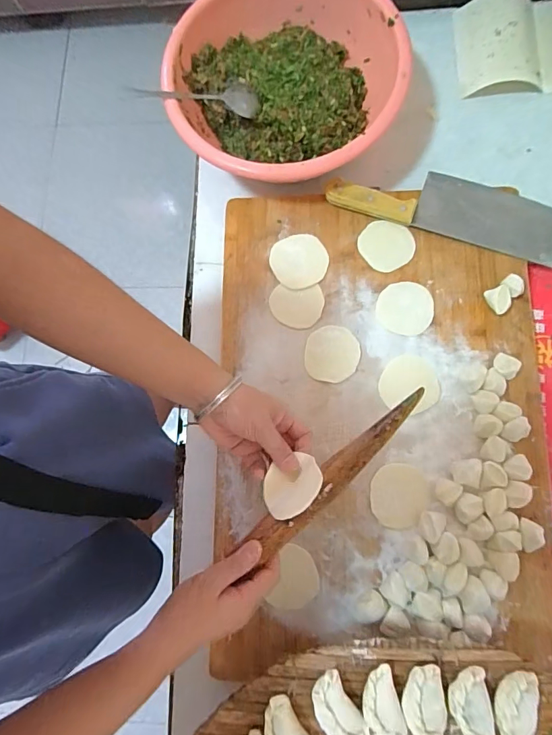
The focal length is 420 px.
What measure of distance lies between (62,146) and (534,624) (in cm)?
198.3

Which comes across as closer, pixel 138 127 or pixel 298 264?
pixel 298 264

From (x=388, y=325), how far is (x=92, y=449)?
372mm

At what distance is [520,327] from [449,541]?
0.255 metres

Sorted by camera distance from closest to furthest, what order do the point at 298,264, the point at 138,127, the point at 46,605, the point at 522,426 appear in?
the point at 46,605
the point at 522,426
the point at 298,264
the point at 138,127

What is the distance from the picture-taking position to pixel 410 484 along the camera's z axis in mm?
469

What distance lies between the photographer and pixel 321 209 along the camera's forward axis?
0.543 meters

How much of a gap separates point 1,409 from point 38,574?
0.497 ft

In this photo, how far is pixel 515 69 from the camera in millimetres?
563

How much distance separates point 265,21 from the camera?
0.586 meters

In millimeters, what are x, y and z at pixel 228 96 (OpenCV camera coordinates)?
(-58, -334, 525)

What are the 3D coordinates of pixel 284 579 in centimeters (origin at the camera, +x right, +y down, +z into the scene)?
(0.9, 23.4, 46.7)

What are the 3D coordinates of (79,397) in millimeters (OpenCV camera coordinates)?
(-242, 37, 527)

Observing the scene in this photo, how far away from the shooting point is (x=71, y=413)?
0.486 m

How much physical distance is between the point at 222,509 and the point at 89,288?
280mm

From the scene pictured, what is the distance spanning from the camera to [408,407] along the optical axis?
1.268ft

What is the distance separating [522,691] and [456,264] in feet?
1.381

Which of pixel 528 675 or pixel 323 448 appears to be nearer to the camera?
pixel 528 675

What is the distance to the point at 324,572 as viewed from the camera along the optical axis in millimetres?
464

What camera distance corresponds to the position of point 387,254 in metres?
0.517

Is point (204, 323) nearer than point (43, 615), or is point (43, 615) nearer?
point (43, 615)

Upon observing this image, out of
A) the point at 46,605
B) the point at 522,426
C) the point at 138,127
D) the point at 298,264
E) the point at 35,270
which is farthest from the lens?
the point at 138,127

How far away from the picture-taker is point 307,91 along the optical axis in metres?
0.535
